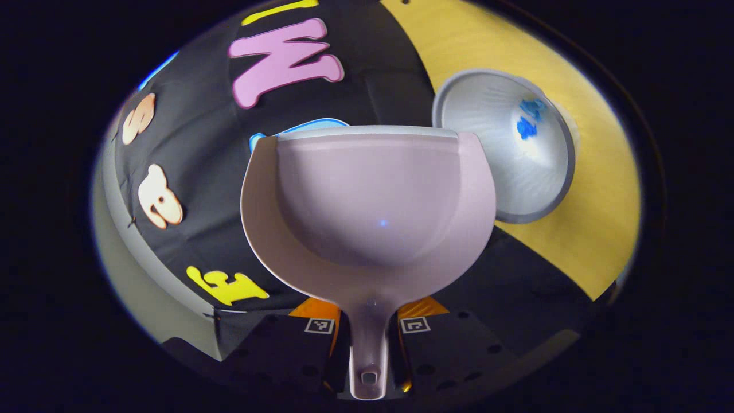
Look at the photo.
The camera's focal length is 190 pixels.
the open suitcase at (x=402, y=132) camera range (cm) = No open suitcase in view.
pale lilac plastic dustpan in frame = Yes.
